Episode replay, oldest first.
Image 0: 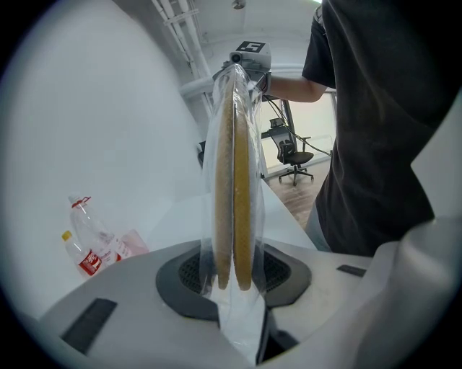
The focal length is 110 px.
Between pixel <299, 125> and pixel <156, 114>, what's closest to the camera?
pixel <156, 114>
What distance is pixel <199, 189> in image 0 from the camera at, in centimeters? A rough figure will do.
approx. 124 cm
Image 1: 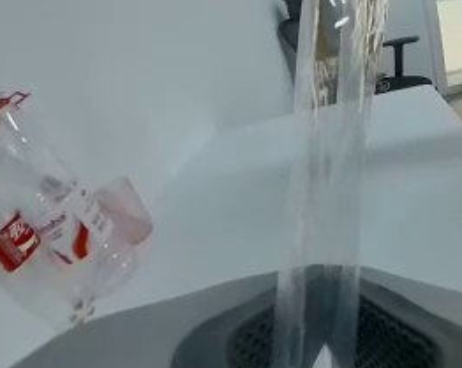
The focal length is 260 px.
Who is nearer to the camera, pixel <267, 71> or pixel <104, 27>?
pixel <104, 27>
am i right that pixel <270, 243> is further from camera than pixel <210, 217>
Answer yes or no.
no
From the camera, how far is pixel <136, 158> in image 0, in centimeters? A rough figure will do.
approx. 44 cm
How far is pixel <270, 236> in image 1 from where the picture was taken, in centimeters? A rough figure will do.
approx. 34 cm
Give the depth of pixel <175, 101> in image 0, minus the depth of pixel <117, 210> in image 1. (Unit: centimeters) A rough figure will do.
66 cm
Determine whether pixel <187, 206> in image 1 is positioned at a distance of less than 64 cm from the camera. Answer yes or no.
yes
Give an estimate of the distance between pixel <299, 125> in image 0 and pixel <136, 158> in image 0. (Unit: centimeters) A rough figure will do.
approx. 305 cm
